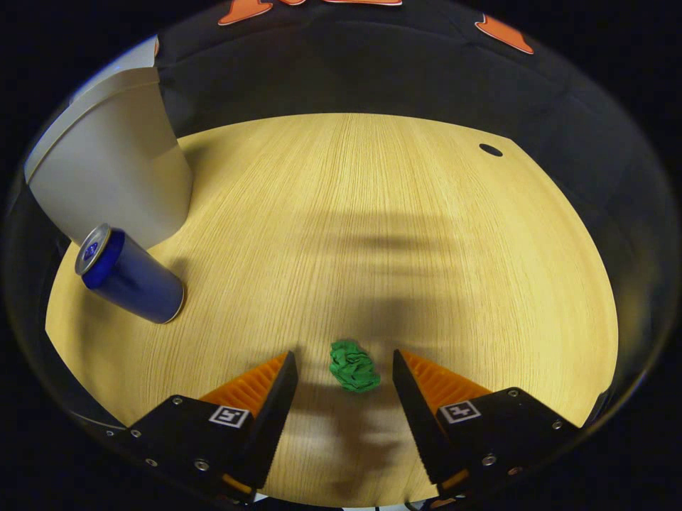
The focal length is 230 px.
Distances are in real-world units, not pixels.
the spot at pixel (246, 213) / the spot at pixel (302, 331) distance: 16.9 cm
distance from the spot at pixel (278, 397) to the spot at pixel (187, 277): 17.8 cm
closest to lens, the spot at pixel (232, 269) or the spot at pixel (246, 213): the spot at pixel (232, 269)
